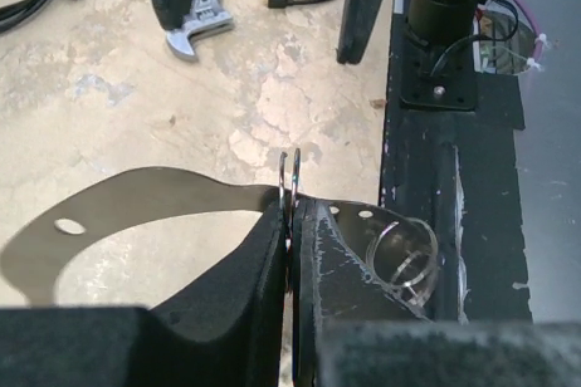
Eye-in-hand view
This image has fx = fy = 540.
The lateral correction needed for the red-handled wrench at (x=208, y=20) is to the left.
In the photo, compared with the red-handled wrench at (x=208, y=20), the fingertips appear lower.
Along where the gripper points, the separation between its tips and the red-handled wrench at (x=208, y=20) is 35.7 centimeters.
